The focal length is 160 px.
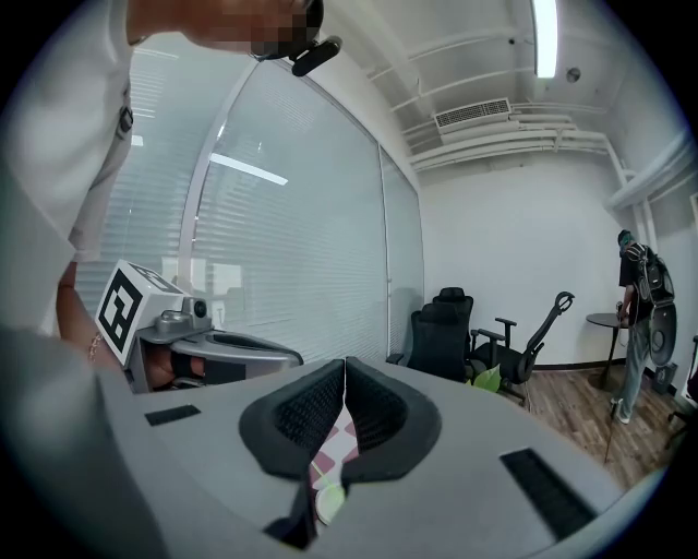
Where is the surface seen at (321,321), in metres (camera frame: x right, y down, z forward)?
(-0.126, 0.184, 0.676)

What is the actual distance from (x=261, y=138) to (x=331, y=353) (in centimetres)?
93.0

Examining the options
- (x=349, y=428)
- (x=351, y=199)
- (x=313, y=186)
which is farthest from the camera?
(x=351, y=199)

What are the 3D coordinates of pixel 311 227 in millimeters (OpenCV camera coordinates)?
(-164, -207, 654)

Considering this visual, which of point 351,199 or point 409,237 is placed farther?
point 409,237

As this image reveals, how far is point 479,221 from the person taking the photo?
1732 millimetres

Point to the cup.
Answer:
(326,501)

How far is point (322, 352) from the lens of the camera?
67.0 cm

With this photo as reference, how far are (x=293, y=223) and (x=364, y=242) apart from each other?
46.9 centimetres

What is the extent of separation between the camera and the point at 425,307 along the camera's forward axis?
140.5 centimetres

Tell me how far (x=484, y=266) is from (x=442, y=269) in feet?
1.772

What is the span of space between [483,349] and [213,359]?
193.9 centimetres

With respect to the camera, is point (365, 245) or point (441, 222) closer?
point (365, 245)

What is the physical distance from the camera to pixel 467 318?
1210 millimetres

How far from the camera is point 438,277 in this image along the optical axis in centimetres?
204.2

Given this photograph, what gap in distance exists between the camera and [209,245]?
366 millimetres

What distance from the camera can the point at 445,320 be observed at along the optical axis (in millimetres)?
1290

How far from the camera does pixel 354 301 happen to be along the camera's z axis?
2.819ft
